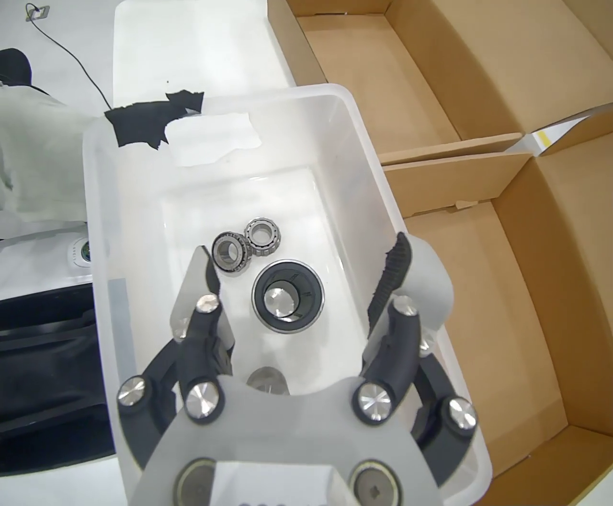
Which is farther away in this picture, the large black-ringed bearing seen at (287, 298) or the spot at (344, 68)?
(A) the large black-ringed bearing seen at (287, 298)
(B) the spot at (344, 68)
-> B
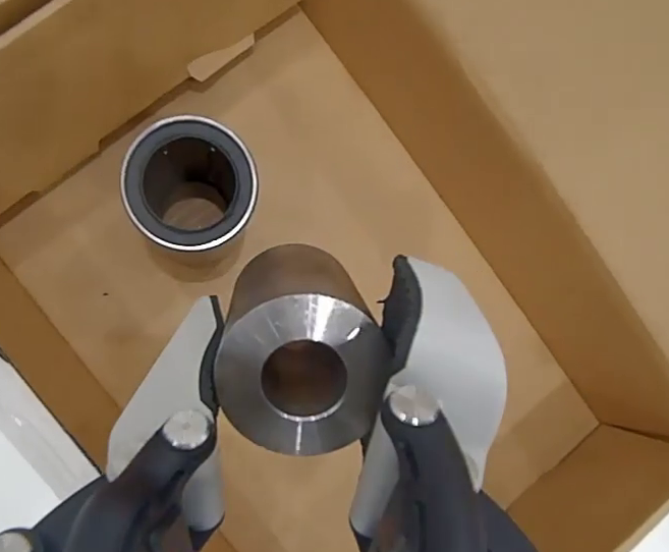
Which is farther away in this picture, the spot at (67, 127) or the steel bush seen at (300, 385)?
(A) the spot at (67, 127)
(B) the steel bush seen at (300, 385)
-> A
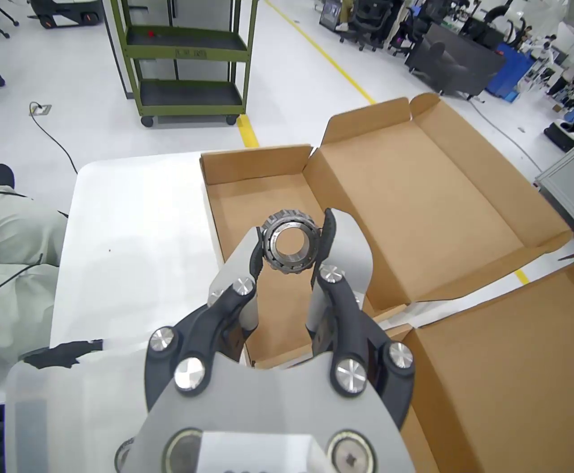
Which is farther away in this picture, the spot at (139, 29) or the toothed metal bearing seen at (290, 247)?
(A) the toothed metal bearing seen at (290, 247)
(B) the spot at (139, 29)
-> B
